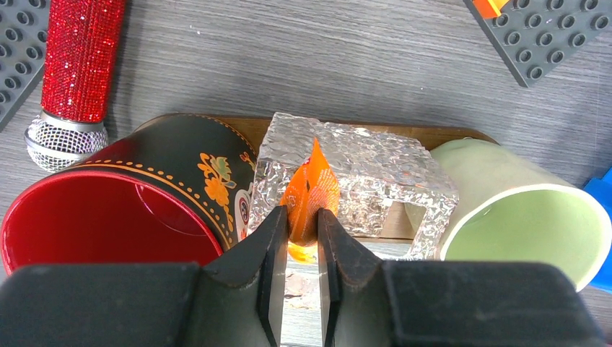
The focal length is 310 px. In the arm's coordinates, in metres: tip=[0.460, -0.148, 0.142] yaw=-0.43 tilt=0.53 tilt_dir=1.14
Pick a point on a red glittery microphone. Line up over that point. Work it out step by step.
Red glittery microphone: pixel (66, 135)
Where the gripper would land: (301, 147)
Error right in the picture ≈ -0.163 m
Error up in the picture ≈ 0.020 m
Picture right, in the arm's axes = (cos(yaw), sin(yaw)) = (cos(-0.43), sin(-0.43)) = (0.909, -0.417)
Picture up, in the arm's axes = (-sin(yaw), cos(yaw)) = (0.417, 0.909)
Move = error right · picture right + error up · picture up = -0.163 · (0.909, -0.417) + 0.020 · (0.417, 0.909) = (-0.140, 0.086) m
New position = tip + move = (0.460, -0.148) + (-0.140, 0.086) = (0.320, -0.062) m
Length of the move = √((-0.140)² + 0.086²) = 0.164 m
Lined up already (within 0.02 m)? 0.164 ≥ 0.02, so no
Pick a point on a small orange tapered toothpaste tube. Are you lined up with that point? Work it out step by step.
Small orange tapered toothpaste tube: pixel (311, 194)
Where the gripper would land: (301, 147)
Error right in the picture ≈ 0.006 m
Error up in the picture ≈ 0.014 m (measured in the arm's xy plane; from this camera angle, the point appears below the landing spot)
Picture right, in the arm's axes = (cos(yaw), sin(yaw)) = (cos(-0.43), sin(-0.43)) = (0.909, -0.417)
Picture up, in the arm's axes = (-sin(yaw), cos(yaw)) = (0.417, 0.909)
Move = error right · picture right + error up · picture up = 0.006 · (0.909, -0.417) + 0.014 · (0.417, 0.909) = (0.011, 0.010) m
New position = tip + move = (0.460, -0.148) + (0.011, 0.010) = (0.471, -0.138) m
Length of the move = √(0.011² + 0.010²) = 0.015 m
Lined up (within 0.02 m)? 0.015 < 0.02, so yes
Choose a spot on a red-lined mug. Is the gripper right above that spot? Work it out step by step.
Red-lined mug: pixel (147, 204)
Where the gripper would land: (301, 147)
Error right in the picture ≈ -0.120 m
Error up in the picture ≈ -0.036 m
Picture right, in the arm's axes = (cos(yaw), sin(yaw)) = (cos(-0.43), sin(-0.43)) = (0.909, -0.417)
Picture up, in the arm's axes = (-sin(yaw), cos(yaw)) = (0.417, 0.909)
Move = error right · picture right + error up · picture up = -0.120 · (0.909, -0.417) + (-0.036) · (0.417, 0.909) = (-0.124, 0.017) m
New position = tip + move = (0.460, -0.148) + (-0.124, 0.017) = (0.336, -0.131) m
Length of the move = √((-0.124)² + 0.017²) = 0.125 m
Lined up (within 0.02 m)? 0.125 ≥ 0.02, so no
